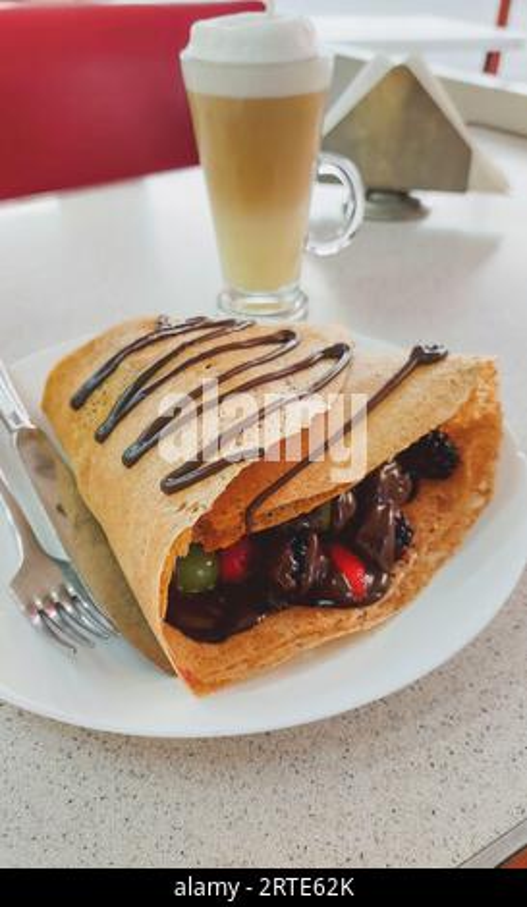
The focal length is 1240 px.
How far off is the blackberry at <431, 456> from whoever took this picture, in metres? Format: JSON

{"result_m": 0.520}

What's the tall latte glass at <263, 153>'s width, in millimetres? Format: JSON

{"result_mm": 69}

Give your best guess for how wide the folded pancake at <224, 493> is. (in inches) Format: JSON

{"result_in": 6.5}

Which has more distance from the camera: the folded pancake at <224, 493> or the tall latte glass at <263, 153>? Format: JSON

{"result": "tall latte glass"}

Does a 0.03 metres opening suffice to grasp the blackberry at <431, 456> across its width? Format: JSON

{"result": true}

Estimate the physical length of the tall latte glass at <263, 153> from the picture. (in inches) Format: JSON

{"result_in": 5.8}

